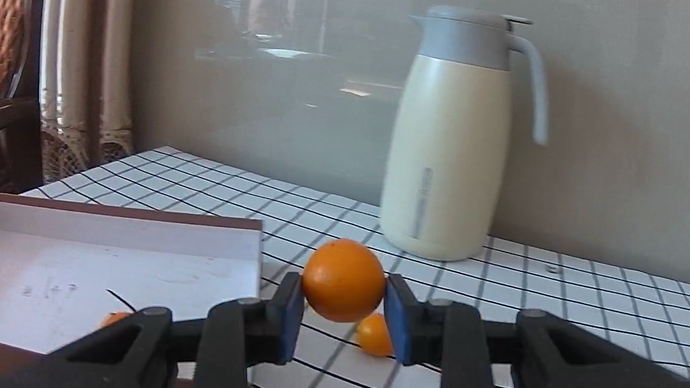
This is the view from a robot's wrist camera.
I'd like to know the width of the fruit at (343, 278). Use a full sentence. To grasp the fruit at (343, 278), the gripper must open about 2.6cm.
closer to camera: the cream thermos jug or the fruit at (343, 278)? Use a full sentence. The cream thermos jug and the fruit at (343, 278) differ in depth, and the closer of them is the fruit.
